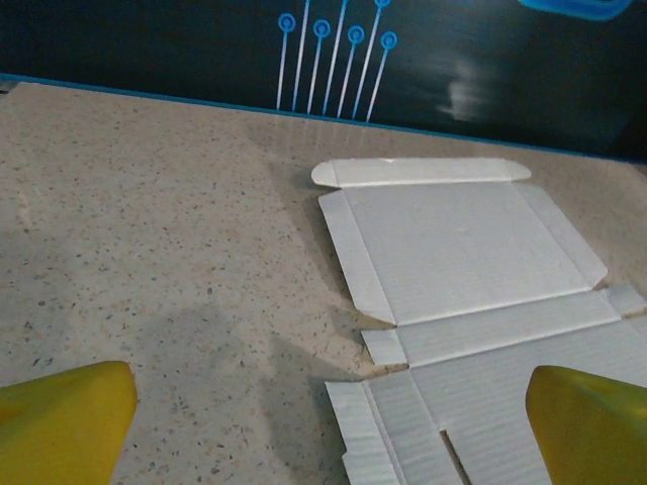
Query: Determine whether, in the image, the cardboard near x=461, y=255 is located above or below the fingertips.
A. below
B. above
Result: B
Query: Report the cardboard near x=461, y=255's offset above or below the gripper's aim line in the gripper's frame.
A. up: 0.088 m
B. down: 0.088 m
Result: B
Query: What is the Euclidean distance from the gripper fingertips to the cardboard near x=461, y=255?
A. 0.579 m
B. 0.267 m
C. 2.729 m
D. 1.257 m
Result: B
